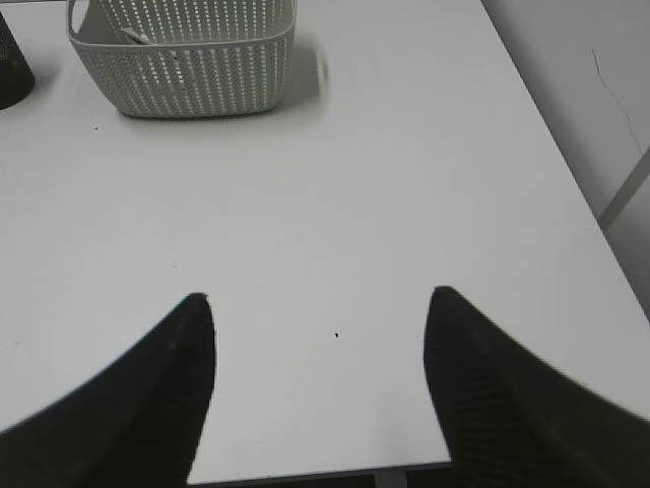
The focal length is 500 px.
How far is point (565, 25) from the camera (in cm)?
52.3
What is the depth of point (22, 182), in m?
0.451
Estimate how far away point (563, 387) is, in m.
0.079
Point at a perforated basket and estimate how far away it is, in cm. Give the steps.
Position in the image: (183, 61)
Edges: (80, 59), (291, 59)
Size in the image = 291 − 80 = 211 px
True size ≈ 18.6 cm
Depth = focal length × true size ÷ size in the image = 500 × 18.6 ÷ 211 = 44.1 cm
